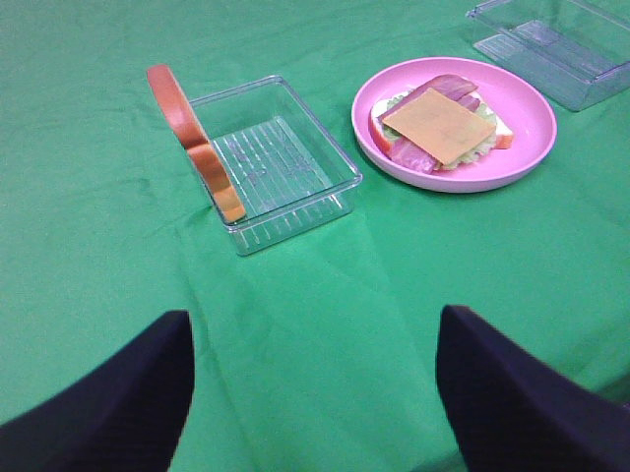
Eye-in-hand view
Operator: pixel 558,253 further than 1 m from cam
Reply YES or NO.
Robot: NO
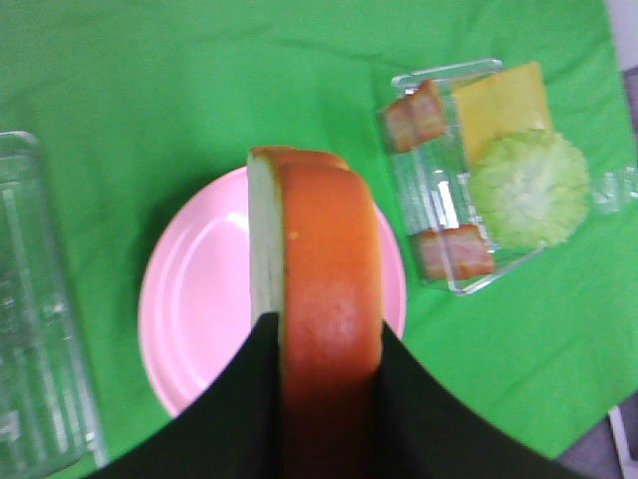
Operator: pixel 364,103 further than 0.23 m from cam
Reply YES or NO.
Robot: YES
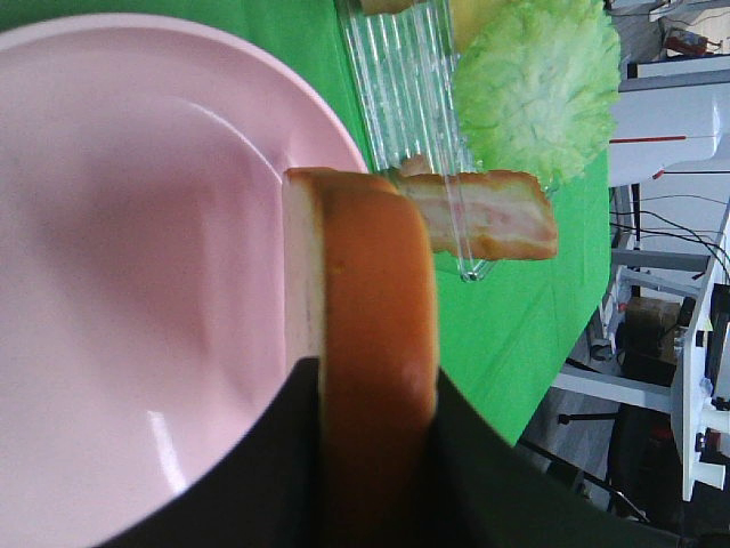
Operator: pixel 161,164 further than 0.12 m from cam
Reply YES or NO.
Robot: YES
